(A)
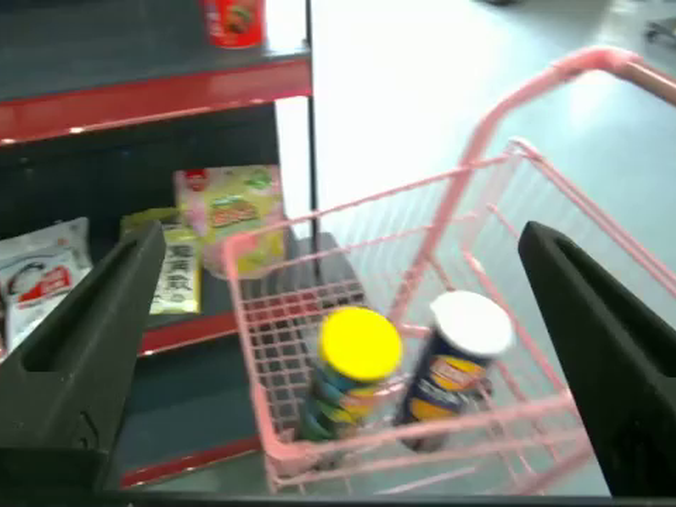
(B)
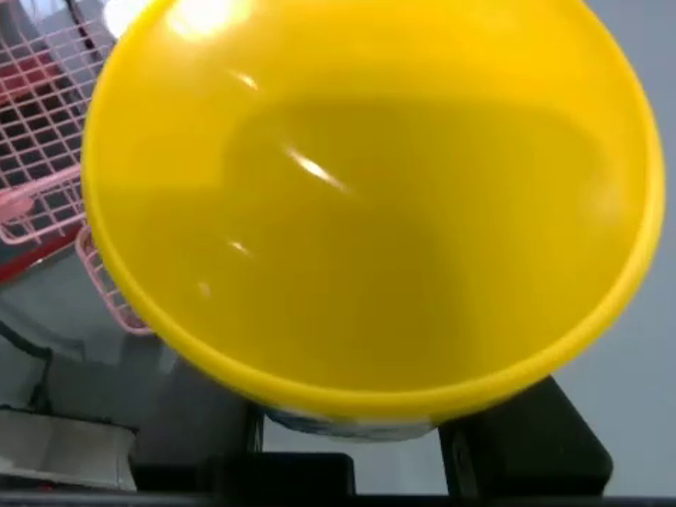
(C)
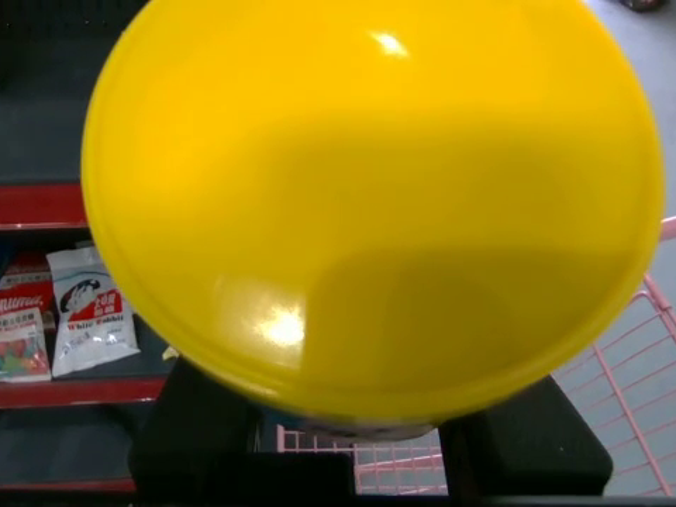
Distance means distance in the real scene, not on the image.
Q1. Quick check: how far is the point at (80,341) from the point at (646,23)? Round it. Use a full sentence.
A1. The 3D distance between the point at (80,341) and the point at (646,23) comes to 325 centimetres.

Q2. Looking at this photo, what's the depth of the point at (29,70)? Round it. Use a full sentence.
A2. The camera's distance to the point at (29,70) comes out to 51 centimetres.

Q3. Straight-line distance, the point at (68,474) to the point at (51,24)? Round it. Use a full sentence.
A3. The actual distance between the point at (68,474) and the point at (51,24) is close to 90 centimetres.

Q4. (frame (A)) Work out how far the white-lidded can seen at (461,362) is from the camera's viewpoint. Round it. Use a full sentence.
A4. The estimated depth of the white-lidded can seen at (461,362) from the camera is 41 centimetres.

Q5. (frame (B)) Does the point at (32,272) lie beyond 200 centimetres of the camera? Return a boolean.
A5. false

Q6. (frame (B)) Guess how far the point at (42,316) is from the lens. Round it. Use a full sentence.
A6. Looking through the camera, the point at (42,316) is about 97 centimetres away.

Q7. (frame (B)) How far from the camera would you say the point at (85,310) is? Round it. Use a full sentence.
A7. The image puts the point at (85,310) at a depth of 100 centimetres.

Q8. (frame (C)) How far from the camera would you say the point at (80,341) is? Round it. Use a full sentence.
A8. Along the camera's viewing axis, the point at (80,341) is 70 centimetres out.

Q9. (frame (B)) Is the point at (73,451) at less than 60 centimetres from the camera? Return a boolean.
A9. false

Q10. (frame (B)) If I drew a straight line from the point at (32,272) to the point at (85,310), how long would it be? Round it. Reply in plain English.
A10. Straight-line distance, the point at (32,272) to the point at (85,310): 15 centimetres.

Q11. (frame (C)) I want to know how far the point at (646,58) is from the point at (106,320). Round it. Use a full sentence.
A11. distance from the point at (646,58) to the point at (106,320) is roughly 281 centimetres

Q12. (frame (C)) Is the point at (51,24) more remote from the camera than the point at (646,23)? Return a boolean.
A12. false

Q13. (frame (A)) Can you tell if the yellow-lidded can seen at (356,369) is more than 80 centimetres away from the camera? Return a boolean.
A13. false

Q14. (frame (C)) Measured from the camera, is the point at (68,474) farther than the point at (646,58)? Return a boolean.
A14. false

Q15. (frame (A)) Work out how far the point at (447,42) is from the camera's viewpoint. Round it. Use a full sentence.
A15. Measured from the camera, the point at (447,42) is 267 centimetres away.

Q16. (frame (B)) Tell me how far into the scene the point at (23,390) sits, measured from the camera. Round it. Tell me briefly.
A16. The depth of the point at (23,390) is 94 centimetres.

